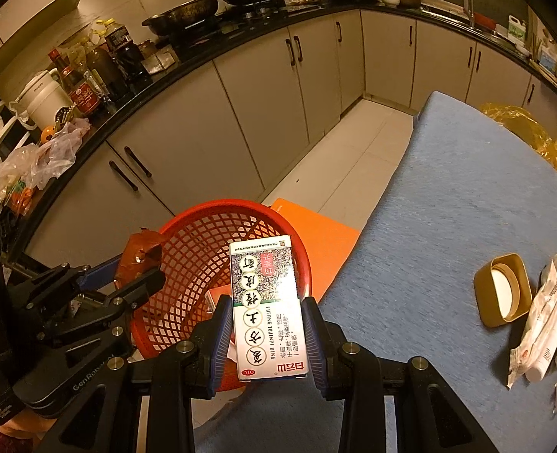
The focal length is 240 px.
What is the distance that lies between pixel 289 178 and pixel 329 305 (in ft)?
3.61

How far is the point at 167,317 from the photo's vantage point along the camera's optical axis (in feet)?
0.89

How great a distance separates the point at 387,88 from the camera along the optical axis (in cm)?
132.4

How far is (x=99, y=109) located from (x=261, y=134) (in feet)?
2.09

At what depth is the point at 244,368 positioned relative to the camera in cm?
9.7

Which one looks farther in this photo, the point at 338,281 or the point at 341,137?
the point at 341,137

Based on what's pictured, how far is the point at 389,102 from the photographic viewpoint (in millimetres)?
1412

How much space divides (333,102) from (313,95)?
0.785ft

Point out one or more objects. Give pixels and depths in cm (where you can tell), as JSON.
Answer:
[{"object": "white medicine box", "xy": [266, 314], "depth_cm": 11.1}, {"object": "gold square lid", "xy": [503, 291]}, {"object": "small tube", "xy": [543, 358]}, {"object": "yellow bag", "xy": [523, 126]}, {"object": "basket", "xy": [193, 260], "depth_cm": 31.6}, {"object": "orange stool", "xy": [320, 241], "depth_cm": 42.1}]

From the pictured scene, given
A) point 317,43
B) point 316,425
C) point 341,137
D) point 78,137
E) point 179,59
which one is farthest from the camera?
point 341,137

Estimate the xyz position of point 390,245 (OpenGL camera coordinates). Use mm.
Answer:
(109, -17, -210)

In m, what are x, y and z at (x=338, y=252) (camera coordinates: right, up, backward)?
(0.106, -0.045, -0.403)

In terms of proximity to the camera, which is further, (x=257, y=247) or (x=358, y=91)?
(x=358, y=91)

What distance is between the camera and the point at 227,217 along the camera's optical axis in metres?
0.28

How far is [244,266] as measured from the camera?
12.4 centimetres

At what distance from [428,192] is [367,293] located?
0.14 metres

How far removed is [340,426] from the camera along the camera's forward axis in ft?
0.45

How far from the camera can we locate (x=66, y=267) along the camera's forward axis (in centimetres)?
13.8
